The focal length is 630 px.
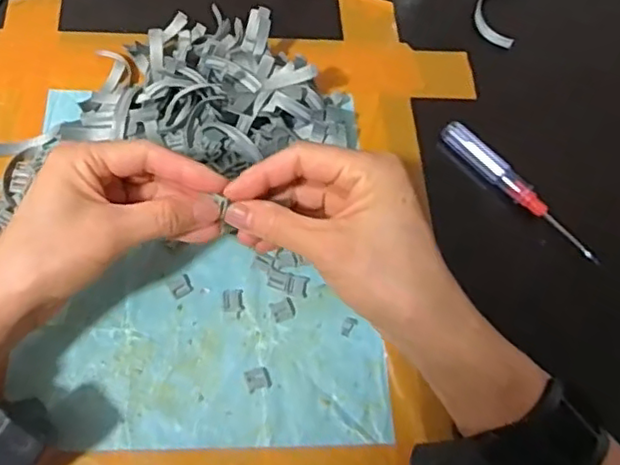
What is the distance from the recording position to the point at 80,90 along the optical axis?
0.42 m

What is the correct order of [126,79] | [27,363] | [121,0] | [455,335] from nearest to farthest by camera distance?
[455,335], [27,363], [126,79], [121,0]

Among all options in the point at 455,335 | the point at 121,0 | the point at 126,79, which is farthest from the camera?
the point at 121,0

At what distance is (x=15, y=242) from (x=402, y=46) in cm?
31.9

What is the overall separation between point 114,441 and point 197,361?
0.203 feet

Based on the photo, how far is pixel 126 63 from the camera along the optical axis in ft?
1.43

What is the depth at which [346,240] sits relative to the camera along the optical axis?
12.44 inches

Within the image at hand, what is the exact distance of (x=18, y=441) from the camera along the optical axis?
0.30m

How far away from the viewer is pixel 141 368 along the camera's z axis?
0.37 metres

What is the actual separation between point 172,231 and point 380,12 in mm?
272

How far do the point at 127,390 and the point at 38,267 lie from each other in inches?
4.21

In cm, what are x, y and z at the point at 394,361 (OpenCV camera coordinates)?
(4.6, 7.2, 39.6)

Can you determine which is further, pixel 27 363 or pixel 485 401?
pixel 27 363

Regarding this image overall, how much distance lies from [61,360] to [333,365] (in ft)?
0.52

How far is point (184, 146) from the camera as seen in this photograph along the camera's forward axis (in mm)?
415

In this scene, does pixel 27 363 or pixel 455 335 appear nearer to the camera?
pixel 455 335

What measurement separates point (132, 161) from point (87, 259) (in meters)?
0.06

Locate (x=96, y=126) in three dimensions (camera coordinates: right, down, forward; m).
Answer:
(-0.146, -0.072, 0.409)

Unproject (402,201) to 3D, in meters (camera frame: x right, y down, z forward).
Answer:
(0.043, -0.017, 0.318)

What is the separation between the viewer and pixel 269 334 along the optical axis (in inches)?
15.32

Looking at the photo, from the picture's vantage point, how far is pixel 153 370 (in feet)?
1.22

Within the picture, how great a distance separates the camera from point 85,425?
0.35 m
